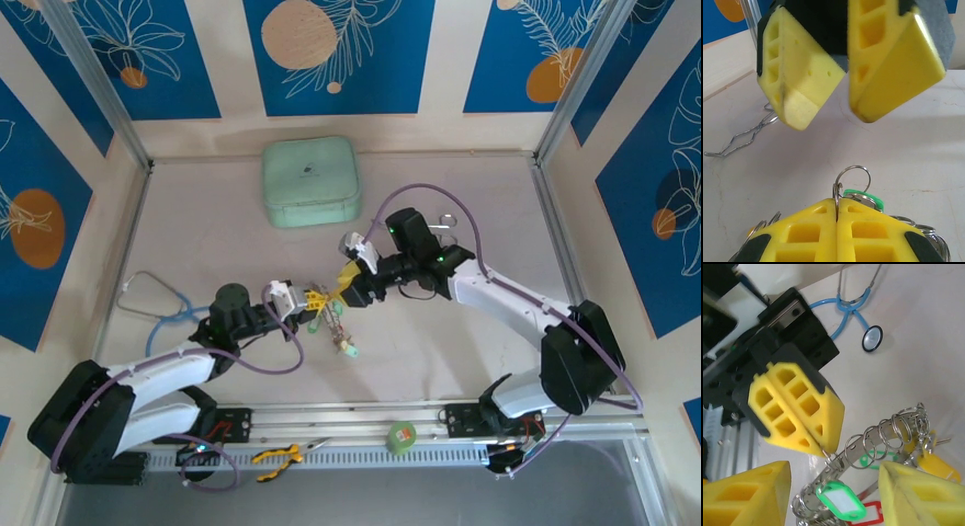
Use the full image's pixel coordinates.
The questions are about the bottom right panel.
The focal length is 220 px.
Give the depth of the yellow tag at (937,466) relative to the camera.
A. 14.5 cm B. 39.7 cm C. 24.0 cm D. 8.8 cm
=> C
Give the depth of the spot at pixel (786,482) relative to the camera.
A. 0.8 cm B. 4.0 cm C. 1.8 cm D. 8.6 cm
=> D
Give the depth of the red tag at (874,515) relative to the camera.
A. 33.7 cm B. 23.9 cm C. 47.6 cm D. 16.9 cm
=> B
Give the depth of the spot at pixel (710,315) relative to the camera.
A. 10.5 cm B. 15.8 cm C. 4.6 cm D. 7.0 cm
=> A
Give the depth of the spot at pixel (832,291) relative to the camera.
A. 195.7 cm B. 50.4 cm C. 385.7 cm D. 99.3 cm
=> B
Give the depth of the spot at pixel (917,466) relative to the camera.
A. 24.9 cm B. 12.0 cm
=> A
